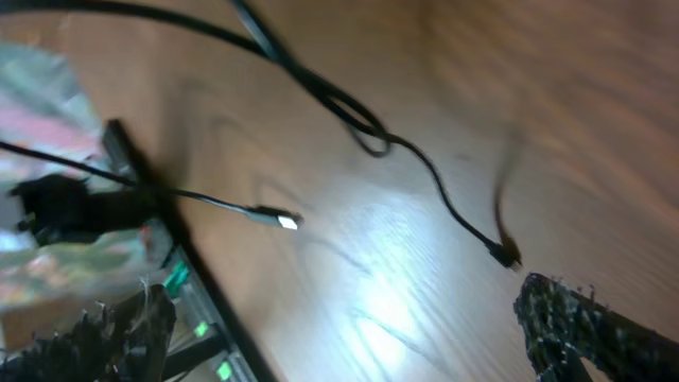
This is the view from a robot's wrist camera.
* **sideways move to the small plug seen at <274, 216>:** left by 7.5 centimeters
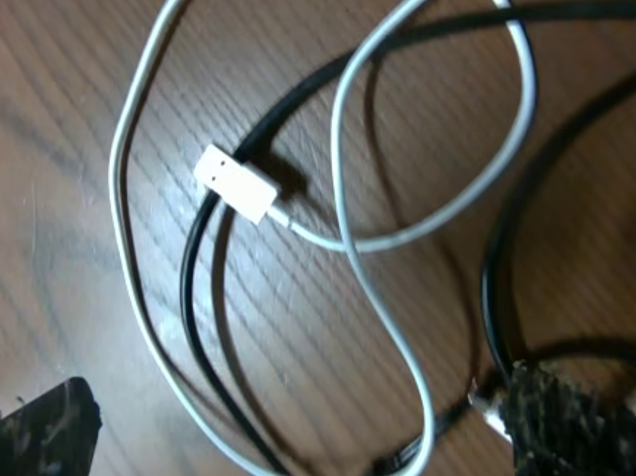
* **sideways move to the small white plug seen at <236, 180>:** left by 1.7 centimeters
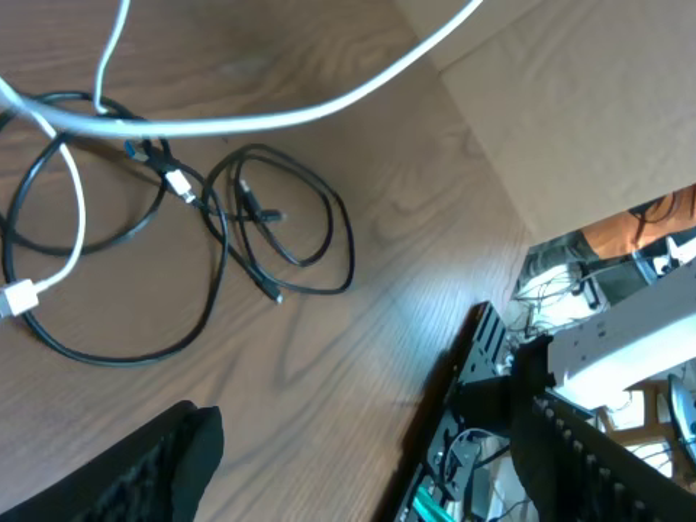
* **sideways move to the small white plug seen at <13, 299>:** left by 19.5 centimeters
